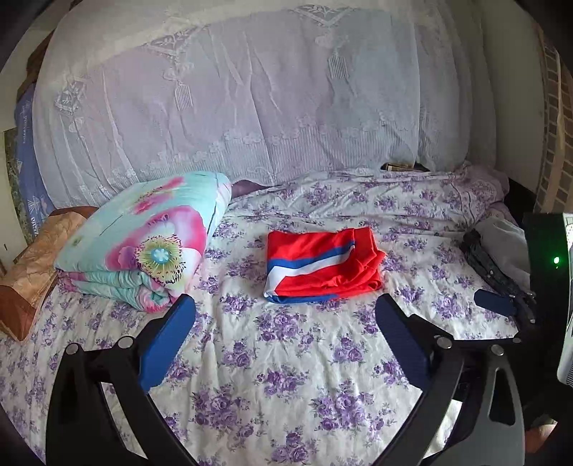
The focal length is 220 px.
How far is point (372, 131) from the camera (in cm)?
52.8
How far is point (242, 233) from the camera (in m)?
0.551
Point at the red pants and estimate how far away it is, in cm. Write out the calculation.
Pixel: (324, 263)
Endpoints: (266, 267), (381, 262)
Span in pixels = √((381 − 266)² + (267 − 262)²) = 115 px
Physical span ≈ 21.2 cm
Distance = focal length × physical span / span in pixels = 220 × 21.2 / 115 = 40.6 cm
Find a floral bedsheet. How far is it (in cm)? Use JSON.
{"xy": [286, 358], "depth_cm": 28.1}
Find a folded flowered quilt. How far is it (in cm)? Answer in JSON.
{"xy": [143, 247], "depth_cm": 32.7}
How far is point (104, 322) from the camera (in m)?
0.297
